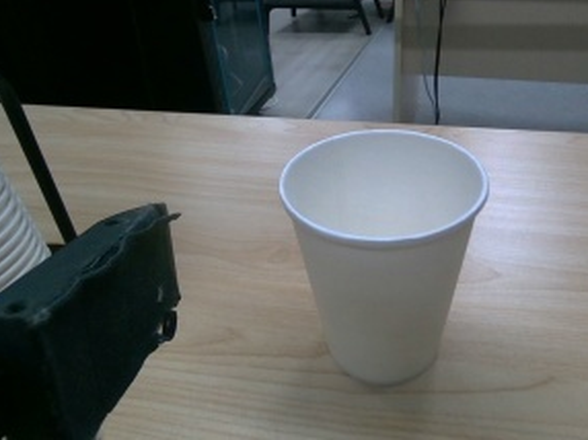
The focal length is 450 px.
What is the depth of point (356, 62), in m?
2.64
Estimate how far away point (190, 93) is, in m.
1.46
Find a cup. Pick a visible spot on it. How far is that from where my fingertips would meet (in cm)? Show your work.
Where the fingertips would meet: pixel (391, 219), depth ≈ 11.2 cm
Cup: pixel (385, 249), depth ≈ 13.7 cm
Forward = object depth - fingertip depth = 13.7 - 11.2 = 2.5 cm
Right of the fingertips ≈ 0.0 cm
Down from the fingertips ≈ 1.1 cm
Distance = √(forward² + right² + down²) = √(2.5² + 0.0² + 1.1²) = 2.7 cm
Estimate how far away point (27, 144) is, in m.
0.20
